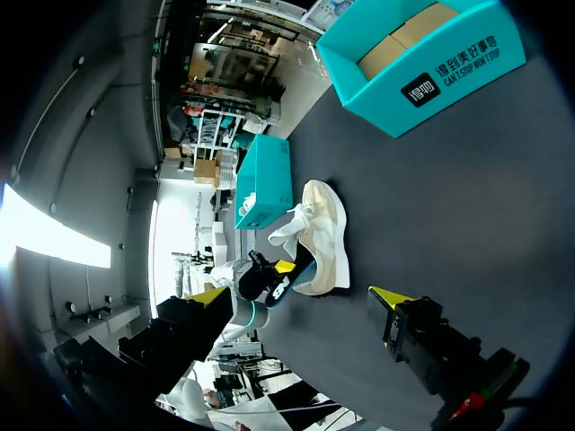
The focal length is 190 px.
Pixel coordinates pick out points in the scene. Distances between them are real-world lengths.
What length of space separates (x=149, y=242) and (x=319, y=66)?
530.3 centimetres

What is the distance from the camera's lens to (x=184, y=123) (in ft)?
8.814

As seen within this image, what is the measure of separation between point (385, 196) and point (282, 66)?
15.480 feet

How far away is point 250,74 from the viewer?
3518mm

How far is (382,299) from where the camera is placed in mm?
88

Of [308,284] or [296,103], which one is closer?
[308,284]

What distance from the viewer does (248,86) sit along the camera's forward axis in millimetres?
2944

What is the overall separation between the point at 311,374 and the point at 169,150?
17.357 feet

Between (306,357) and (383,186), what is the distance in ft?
1.912

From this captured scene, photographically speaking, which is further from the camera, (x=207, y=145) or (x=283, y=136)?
(x=207, y=145)

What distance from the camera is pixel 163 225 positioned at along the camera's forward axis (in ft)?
13.217

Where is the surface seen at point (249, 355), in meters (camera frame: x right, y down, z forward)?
(-0.715, 1.888, 2.102)

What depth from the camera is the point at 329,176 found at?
49.4cm

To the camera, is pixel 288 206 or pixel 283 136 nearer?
pixel 288 206

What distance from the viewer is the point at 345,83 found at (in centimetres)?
26.8

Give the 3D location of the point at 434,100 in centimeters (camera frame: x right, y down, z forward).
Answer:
(21.3, -19.2, 19.5)

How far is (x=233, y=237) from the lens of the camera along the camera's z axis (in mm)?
1747
